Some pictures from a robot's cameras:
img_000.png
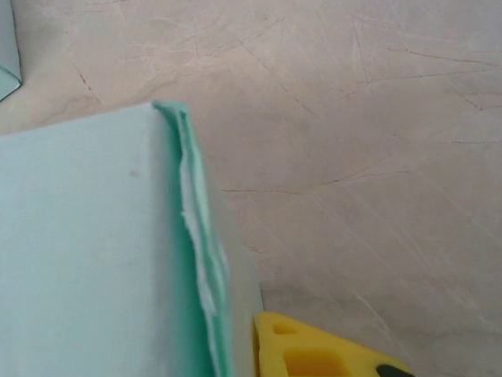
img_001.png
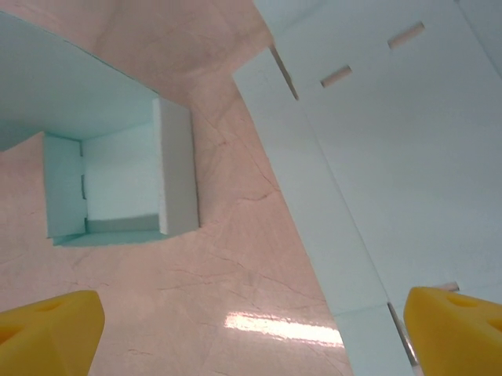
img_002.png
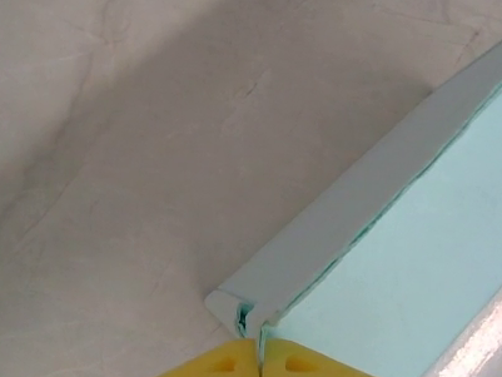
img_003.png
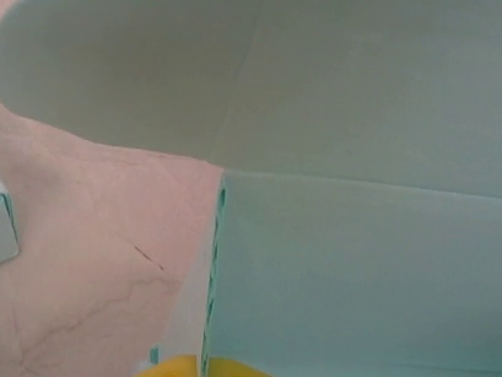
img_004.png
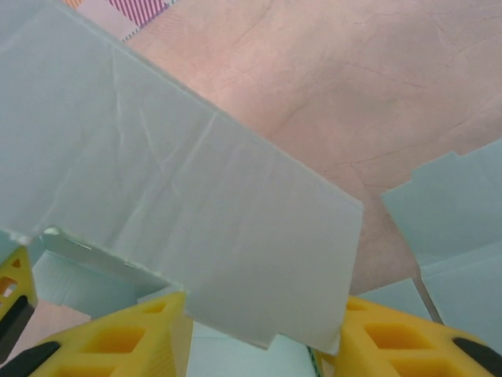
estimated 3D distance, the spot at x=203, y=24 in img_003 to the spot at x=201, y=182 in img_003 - 19 cm
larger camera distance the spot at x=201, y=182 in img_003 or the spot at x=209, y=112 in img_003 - the spot at x=201, y=182 in img_003
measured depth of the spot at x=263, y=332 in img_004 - 7 cm
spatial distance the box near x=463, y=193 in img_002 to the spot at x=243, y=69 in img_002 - 14 cm
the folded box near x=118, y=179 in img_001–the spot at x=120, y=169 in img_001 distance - 1 cm
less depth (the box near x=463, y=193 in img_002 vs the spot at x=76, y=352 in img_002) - the box near x=463, y=193 in img_002
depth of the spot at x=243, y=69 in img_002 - 24 cm
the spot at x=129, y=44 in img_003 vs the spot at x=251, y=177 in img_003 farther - the spot at x=251, y=177 in img_003
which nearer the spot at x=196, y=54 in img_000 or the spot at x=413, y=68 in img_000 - the spot at x=413, y=68 in img_000
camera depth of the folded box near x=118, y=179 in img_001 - 30 cm
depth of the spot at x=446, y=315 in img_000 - 11 cm
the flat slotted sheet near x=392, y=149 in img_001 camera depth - 19 cm
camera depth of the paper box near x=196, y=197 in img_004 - 7 cm
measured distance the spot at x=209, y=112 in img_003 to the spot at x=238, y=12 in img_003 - 2 cm
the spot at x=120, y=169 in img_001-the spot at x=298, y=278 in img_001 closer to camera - the spot at x=298, y=278 in img_001
